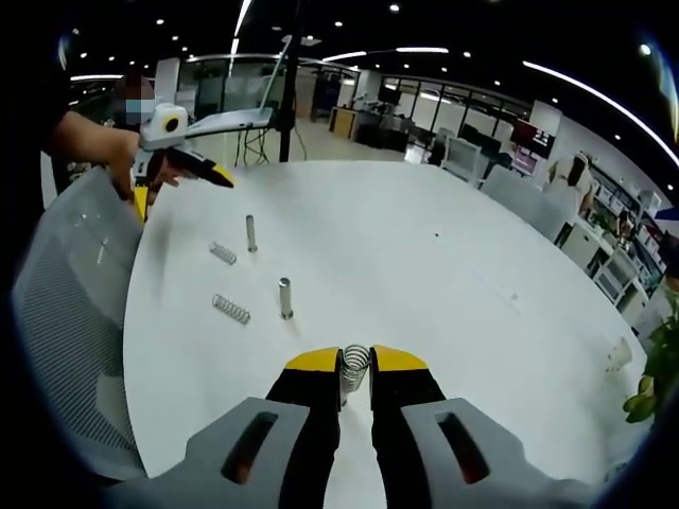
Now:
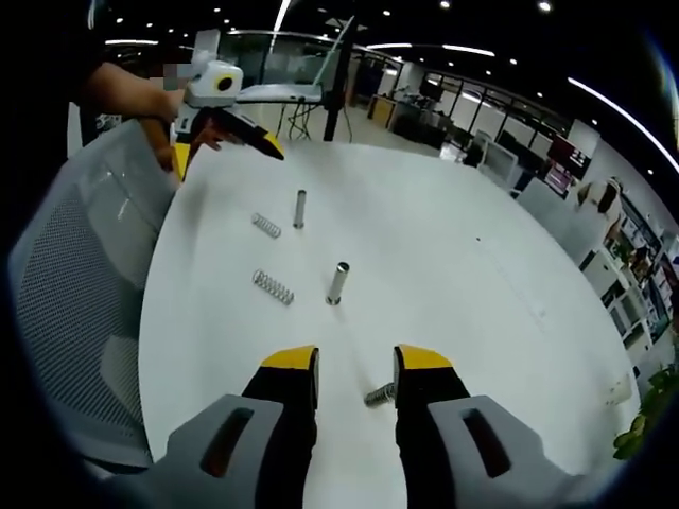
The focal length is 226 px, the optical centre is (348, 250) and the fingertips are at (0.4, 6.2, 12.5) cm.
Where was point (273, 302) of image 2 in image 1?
[232, 323]
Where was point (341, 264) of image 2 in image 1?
[282, 280]
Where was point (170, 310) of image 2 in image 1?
[147, 340]
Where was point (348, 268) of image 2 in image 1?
[289, 283]
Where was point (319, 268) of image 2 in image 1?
[273, 287]
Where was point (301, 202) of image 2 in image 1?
[251, 226]
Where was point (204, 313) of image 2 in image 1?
[175, 339]
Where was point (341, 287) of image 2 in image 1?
[289, 302]
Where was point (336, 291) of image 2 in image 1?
[287, 305]
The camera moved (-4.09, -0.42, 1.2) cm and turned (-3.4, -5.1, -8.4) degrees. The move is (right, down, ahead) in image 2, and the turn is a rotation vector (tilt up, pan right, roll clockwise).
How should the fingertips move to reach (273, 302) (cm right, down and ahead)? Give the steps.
In image 1: (232, 323)
Lens distortion: too large to triangulate
Depth: about 22.6 cm
Right of the camera: about -8.0 cm
Down from the camera: about 5.5 cm
From the fingertips = (right, down, depth) - fingertips = (-8.0, 5.5, 22.6) - (0.4, 6.2, 12.5) = (-8.4, -0.7, 10.1) cm
Between the fingers? no
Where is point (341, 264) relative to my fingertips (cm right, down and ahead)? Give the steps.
In image 1: (282, 280)
Lens distortion: small
Without the rotation = (282, 280) rotated by (3.4, 5.1, 8.4) degrees = (301, 258)
Shift in x = 301 - 341 = -40 px
Pixels from centre = 301 - 348 = -47 px
Depth = (focal length * move right - pixels from centre * move ahead) / shift = (226 * (-4.09) - (-47) * 1.2) / (-40) = (-924.34 - (-56.4)) / (-40) = -867.94 / (-40) = 21.7 cm
Right of the camera = (x - centre x) * depth / focal length = (341 - 348) * 21.7 / 226 = -0.7 cm
Down from the camera = (y - centre y) * depth / focal length = (264 - 250) * 21.7 / 226 = 1.3 cm
From the fingertips = (right, down, depth) - fingertips = (-0.7, 1.3, 21.7) - (0.4, 6.2, 12.5) = (-1.1, -4.9, 9.2) cm
Between the fingers? no
